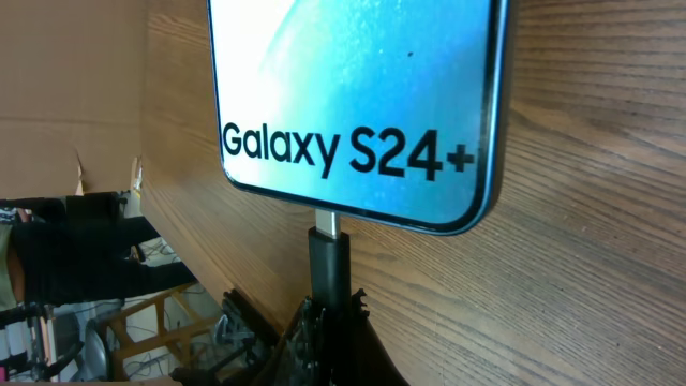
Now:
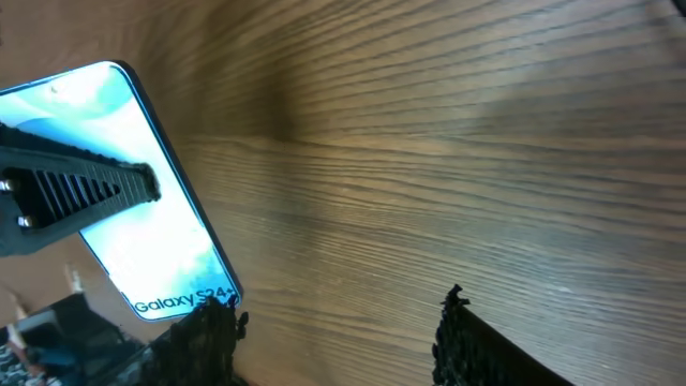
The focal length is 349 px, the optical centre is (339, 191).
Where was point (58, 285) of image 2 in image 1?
[121, 177]
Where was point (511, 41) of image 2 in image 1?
out of view
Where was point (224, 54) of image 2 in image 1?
[562, 0]
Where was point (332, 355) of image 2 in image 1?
out of view
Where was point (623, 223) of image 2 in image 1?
out of view
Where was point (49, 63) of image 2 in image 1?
out of view
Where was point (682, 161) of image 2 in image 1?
out of view
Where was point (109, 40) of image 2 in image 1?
out of view
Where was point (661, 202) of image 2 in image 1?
out of view
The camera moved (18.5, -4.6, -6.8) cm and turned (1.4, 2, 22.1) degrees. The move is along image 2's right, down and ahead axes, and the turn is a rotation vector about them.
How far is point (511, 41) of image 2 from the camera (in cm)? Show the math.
Same point in image 1: out of view, so can't triangulate
Estimated depth: about 18.4 cm
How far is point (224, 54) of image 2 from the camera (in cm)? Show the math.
Same point in image 1: (562, 0)
Lens distortion: small
Corrected for the turn = (562, 0) rotated by (-1.4, -2, -22.1) degrees = (459, -51)
Disparity in x = 459 - 224 = 235 px
Pixels from centre = 459 - 339 = 120 px
Depth = (focal length * move right - pixels from centre * move ahead) / disparity = (349 * 18.5 - 120 * (-6.8)) / 235 = (6456.5 - (-816)) / 235 = 7272.5 / 235 = 30.9 cm
